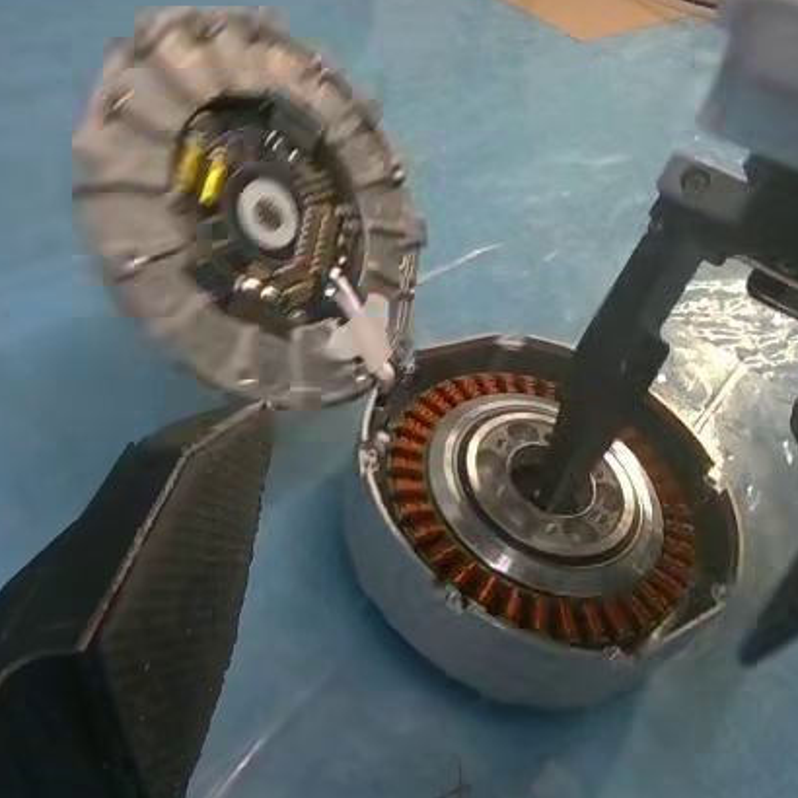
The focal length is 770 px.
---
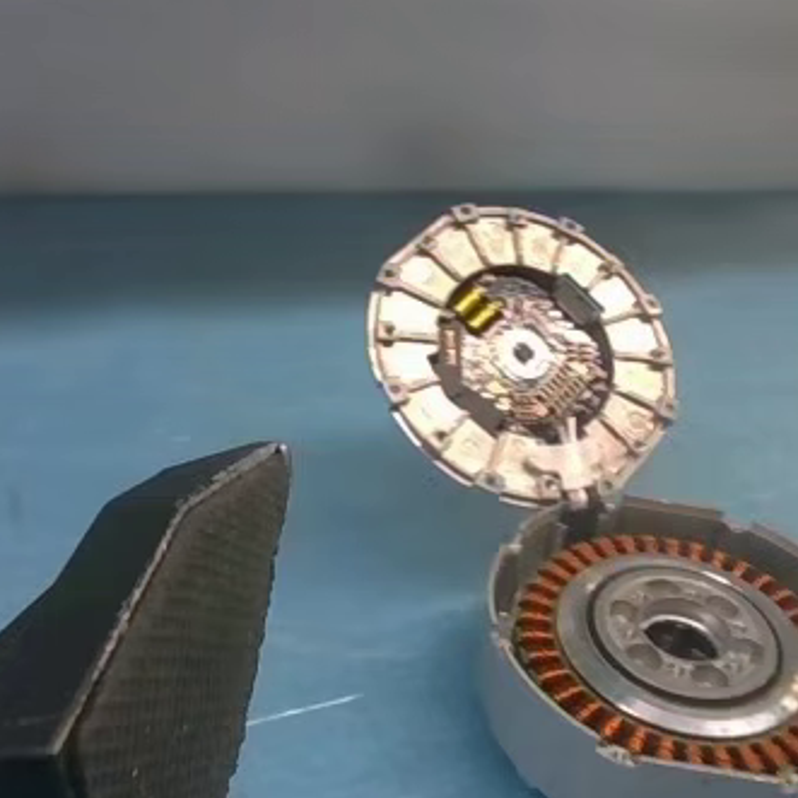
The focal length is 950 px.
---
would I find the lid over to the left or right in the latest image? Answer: right
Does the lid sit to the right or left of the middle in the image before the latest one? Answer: left
